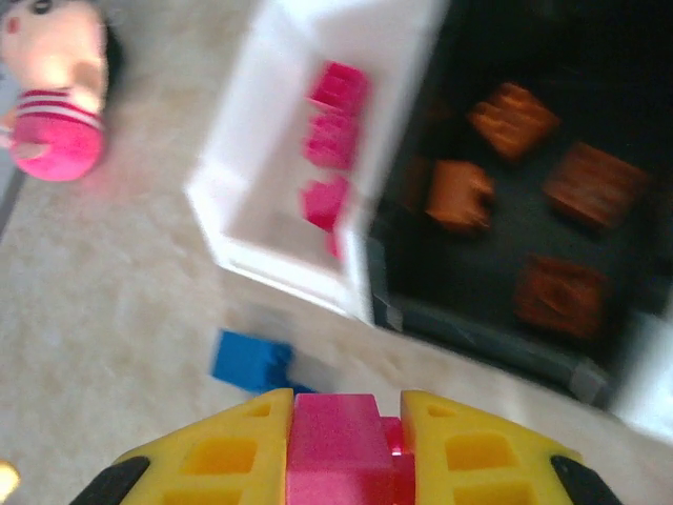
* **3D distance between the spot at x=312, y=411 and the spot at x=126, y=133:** 43.1 centimeters
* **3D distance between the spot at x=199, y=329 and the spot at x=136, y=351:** 7.1 centimeters
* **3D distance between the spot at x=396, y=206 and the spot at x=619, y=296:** 10.7 centimeters
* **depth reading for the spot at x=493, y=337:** 19.0 centimeters
